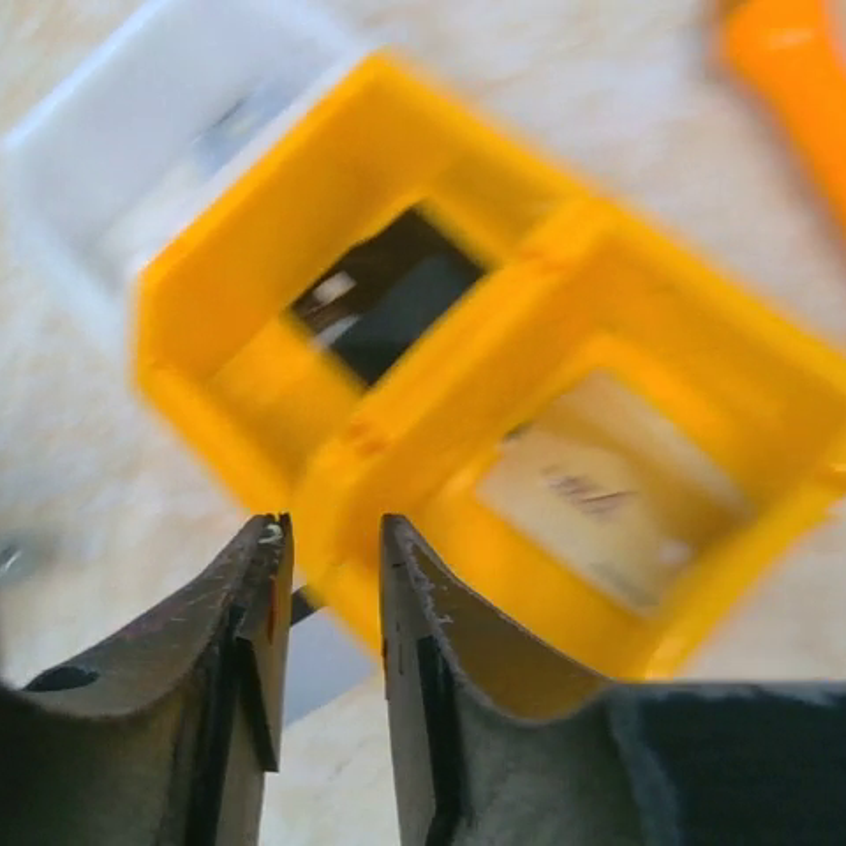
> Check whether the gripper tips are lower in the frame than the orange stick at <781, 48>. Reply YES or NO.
YES
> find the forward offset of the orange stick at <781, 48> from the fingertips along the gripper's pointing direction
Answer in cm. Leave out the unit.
24
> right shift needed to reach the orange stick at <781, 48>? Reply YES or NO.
YES
